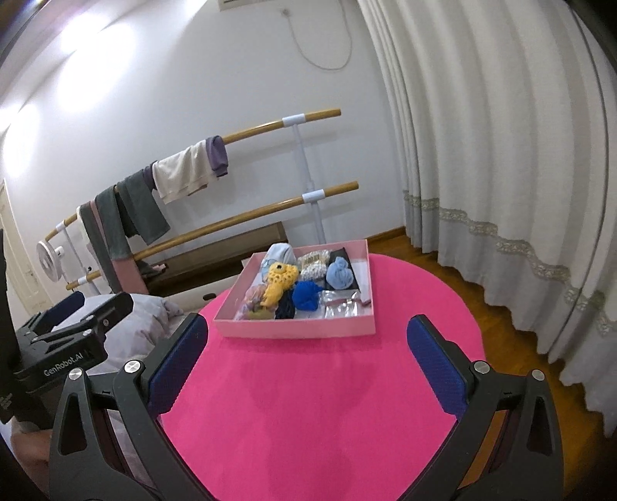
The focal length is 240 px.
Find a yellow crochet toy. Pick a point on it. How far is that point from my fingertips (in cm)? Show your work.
Where the fingertips would meet: pixel (307, 313), depth: about 12.9 cm
Yellow crochet toy: pixel (281, 277), depth: about 46.1 cm
Forward = object depth - fingertip depth = 46.1 - 12.9 = 33.2 cm
Right of the fingertips: about -4.8 cm
Down from the fingertips: about 2.0 cm
Distance = sqrt(forward^2 + right^2 + down^2) = sqrt(33.2^2 + (-4.8)^2 + 2.0^2) = 33.6 cm
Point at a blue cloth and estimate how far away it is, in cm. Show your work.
Position in the image: (339, 275)
Opposite edges: (330, 264), (350, 285)
Apparent span = sqrt((350 - 330)^2 + (285 - 264)^2) = 29 px
Real span: about 5.4 cm
Depth = focal length * real span / apparent span = 240 * 5.4 / 29 = 44.7 cm
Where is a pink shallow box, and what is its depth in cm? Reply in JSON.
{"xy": [363, 324], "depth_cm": 35.1}
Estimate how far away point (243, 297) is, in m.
0.522
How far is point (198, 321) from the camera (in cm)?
9.9
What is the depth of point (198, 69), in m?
1.176
